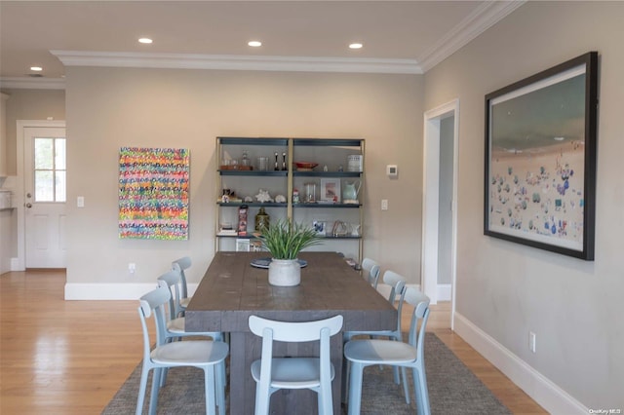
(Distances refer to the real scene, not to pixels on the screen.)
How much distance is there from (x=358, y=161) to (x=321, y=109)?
75 centimetres

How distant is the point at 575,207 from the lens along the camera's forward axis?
2684 millimetres

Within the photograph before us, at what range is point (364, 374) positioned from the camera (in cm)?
346

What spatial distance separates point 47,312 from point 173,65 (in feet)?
9.52

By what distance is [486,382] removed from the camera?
11.1 ft

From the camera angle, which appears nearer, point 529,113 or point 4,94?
point 529,113

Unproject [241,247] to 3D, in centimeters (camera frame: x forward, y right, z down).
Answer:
(549, -78, 45)

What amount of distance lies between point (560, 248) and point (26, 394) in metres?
3.36

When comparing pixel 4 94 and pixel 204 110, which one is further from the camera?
pixel 4 94

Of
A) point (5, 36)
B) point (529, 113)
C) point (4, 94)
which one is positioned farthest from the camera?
point (4, 94)

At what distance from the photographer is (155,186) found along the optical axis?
18.0ft

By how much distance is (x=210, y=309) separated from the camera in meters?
2.26

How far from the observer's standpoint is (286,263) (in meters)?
2.79

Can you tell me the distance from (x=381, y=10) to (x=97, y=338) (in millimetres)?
3595

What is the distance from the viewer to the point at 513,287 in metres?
3.44

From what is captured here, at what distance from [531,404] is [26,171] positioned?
23.3 ft

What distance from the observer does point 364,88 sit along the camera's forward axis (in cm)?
562

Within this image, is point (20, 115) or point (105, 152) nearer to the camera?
point (105, 152)

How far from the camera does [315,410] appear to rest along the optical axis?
2.54 meters

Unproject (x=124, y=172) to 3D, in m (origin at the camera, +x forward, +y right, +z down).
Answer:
(5.46, -2.06, -0.38)

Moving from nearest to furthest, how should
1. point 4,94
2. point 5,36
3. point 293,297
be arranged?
point 293,297 → point 5,36 → point 4,94

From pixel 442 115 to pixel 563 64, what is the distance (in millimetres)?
2287

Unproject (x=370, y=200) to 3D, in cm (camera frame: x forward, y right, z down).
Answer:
(569, 67, -8)
